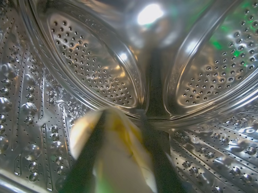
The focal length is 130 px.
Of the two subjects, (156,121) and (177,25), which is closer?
(177,25)

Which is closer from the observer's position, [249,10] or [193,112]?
[249,10]

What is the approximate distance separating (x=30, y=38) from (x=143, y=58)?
9.06 inches

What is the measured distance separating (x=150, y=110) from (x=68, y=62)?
23.0 centimetres

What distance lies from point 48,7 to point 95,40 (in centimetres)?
10.7

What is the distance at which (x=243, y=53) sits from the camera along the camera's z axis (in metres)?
0.245

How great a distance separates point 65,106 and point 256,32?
385mm

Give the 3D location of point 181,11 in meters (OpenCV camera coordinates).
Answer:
(0.086, -0.139, 0.212)

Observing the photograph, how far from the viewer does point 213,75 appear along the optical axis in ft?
0.916

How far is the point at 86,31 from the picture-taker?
26.0cm

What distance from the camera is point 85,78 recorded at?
12.69 inches

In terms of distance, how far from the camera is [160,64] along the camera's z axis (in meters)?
0.266

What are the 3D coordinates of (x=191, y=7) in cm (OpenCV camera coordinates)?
(10.1, -14.4, 20.7)

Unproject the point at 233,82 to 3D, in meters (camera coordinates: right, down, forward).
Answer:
(0.213, -0.030, 0.272)

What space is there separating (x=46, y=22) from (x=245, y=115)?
433mm

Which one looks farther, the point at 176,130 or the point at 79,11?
the point at 176,130

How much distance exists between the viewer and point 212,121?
29.2cm

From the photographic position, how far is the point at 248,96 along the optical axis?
0.853 feet

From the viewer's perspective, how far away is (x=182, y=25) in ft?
0.736

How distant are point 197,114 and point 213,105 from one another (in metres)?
0.038

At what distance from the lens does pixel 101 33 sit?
10.16 inches
